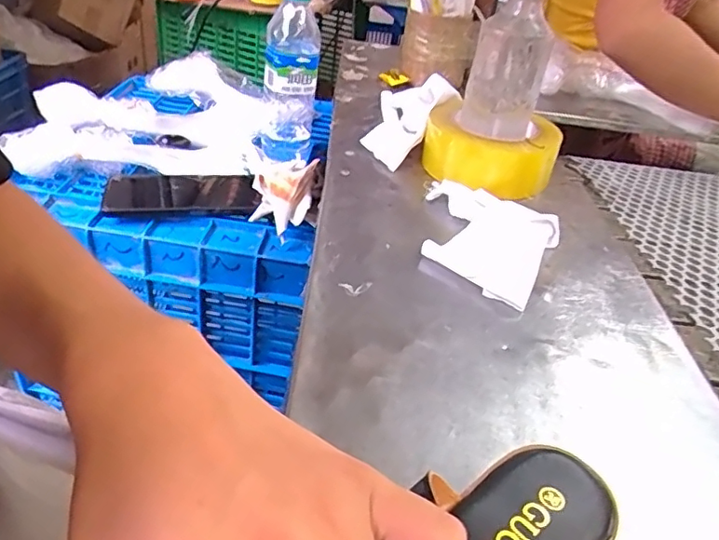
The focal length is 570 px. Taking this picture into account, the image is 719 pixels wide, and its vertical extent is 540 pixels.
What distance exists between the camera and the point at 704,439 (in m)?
0.29

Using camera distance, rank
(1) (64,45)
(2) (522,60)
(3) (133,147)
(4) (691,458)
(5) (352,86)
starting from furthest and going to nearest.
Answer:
(1) (64,45)
(5) (352,86)
(3) (133,147)
(2) (522,60)
(4) (691,458)

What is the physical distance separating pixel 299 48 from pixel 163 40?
3.430ft

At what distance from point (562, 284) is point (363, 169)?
22.1 centimetres

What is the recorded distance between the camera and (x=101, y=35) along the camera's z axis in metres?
2.03

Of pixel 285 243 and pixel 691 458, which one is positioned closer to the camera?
pixel 691 458

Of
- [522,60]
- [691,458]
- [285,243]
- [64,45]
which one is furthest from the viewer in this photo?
[64,45]

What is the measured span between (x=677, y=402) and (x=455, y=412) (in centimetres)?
12.8

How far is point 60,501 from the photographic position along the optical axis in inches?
12.50

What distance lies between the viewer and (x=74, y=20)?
78.04 inches

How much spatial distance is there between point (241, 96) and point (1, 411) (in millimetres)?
628

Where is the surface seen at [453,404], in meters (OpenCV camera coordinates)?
(0.050, 0.072, 0.302)

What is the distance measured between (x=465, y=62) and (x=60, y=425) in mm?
602

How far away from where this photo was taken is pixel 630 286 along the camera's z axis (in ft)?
1.33

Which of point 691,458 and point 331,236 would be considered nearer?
point 691,458

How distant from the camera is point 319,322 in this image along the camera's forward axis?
34.8 cm

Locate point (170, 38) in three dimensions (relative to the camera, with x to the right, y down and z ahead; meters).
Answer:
(-0.513, -0.629, 1.540)

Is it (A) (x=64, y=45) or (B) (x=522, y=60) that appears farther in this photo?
(A) (x=64, y=45)

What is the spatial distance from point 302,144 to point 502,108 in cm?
30.7

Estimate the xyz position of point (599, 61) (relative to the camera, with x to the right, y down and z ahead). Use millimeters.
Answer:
(328, -284, 774)

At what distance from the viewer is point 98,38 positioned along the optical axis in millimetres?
2046

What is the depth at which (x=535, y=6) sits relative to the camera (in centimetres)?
46.5

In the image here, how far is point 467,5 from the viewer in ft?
2.35
